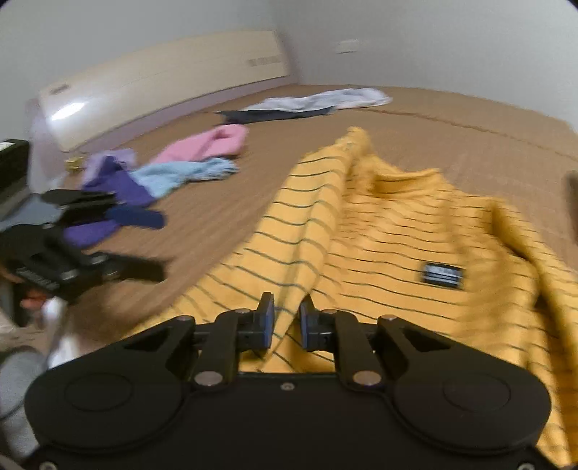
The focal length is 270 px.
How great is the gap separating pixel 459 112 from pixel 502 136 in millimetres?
254

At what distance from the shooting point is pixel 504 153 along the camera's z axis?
1.262ft

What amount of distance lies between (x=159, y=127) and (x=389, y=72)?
1403 millimetres

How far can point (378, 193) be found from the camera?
0.274 metres

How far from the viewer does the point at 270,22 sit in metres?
1.607

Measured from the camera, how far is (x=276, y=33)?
1.658 metres

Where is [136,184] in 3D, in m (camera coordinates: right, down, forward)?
(-0.283, -0.098, 0.448)

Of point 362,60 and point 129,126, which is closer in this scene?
point 129,126

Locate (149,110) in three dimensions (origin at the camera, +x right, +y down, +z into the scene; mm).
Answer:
(-739, -682, 1196)

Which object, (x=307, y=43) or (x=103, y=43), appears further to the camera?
(x=307, y=43)

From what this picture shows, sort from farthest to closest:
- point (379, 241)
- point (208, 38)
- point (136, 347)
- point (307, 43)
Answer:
1. point (307, 43)
2. point (208, 38)
3. point (379, 241)
4. point (136, 347)

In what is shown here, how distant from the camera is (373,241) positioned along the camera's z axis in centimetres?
22.7

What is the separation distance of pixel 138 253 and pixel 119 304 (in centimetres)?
9.6

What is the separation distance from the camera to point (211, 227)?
1.087 ft

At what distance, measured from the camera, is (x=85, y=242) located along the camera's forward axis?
1.171ft

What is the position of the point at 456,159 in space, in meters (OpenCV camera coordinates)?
(0.288, -0.131, 0.378)

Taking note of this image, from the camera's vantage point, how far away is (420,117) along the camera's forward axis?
2.063 ft

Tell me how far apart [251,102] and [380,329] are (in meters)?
1.426

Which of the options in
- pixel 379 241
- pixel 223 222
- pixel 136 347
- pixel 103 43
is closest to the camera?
pixel 136 347

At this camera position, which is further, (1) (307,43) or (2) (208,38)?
(1) (307,43)

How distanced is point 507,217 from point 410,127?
448 millimetres

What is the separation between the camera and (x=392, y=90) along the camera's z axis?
44.07 inches

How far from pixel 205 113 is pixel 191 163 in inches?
35.63
